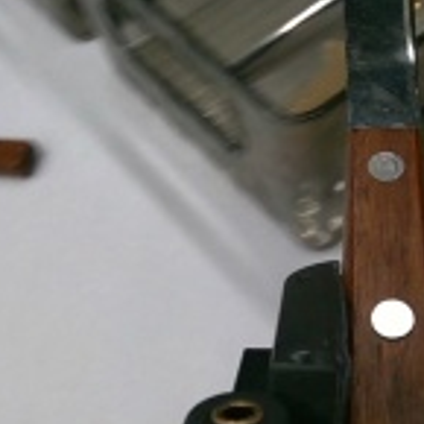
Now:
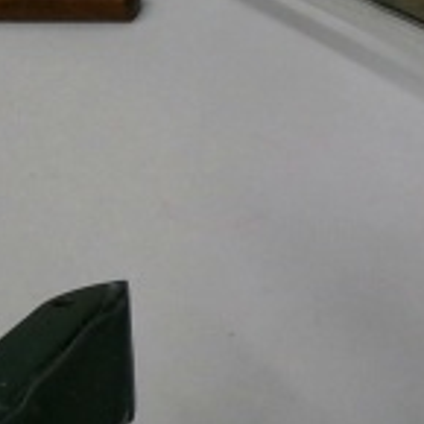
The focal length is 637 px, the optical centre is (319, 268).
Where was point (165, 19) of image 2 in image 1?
[55, 179]
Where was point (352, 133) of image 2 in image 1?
[184, 341]
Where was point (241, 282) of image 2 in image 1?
out of view
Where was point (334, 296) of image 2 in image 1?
out of view
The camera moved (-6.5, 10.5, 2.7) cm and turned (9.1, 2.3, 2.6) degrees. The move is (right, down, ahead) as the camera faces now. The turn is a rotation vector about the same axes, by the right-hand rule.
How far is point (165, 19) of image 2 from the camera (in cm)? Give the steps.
Match in image 1: (55, 179)
Lens distortion: small
Corrected for the turn = (55, 179) rotated by (-9.1, -2.3, -2.6) degrees = (25, 293)
Parallax in y = 293 − 19 = 274 px
Pixels from centre = 293 − 268 = 25 px
Depth = (focal length × move down − pixels from centre × move ahead) / parallax = (637 × 10.5 − 25 × 2.7) / 274 = (6688.5 − 67.5) / 274 = 6621 / 274 = 24.2 cm
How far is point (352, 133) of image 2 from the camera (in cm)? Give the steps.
Match in image 1: (184, 341)
Lens distortion: small
Corrected for the turn = (184, 341) rotated by (-9.1, -2.3, -2.6) degrees = (158, 455)
Parallax in y = 455 − 133 = 322 px
Pixels from centre = 455 − 268 = 187 px
Depth = (focal length × move down − pixels from centre × move ahead) / parallax = (637 × 10.5 − 187 × 2.7) / 322 = (6688.5 − 504.9) / 322 = 6183.6 / 322 = 19.2 cm
